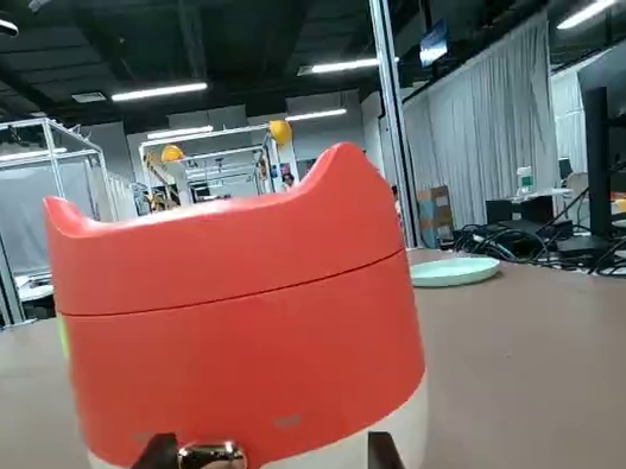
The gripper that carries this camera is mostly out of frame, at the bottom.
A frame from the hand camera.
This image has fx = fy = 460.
what sideways move puts the gripper in line with the small shiny knob at <210, 467>?
(1) 2 cm left
(2) 2 cm right
Answer: (1)
Give the up/down error between the gripper's forward axis and the small shiny knob at <210, 467>, measured in the wrist camera view. Answer in cm. A rough figure will do.
Answer: 1 cm down
